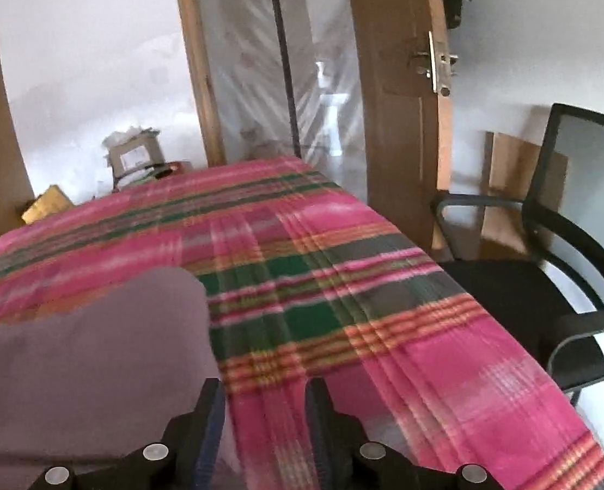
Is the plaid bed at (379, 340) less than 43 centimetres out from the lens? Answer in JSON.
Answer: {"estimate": true}
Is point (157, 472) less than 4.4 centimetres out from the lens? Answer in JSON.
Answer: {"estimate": false}
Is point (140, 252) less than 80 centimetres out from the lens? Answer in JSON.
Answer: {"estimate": true}
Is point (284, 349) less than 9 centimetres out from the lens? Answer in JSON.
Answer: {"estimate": false}
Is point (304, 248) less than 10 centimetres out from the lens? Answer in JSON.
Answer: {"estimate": false}
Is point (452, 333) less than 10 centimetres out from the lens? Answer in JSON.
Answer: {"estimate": false}
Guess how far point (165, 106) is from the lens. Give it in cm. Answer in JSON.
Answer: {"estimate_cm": 134.2}
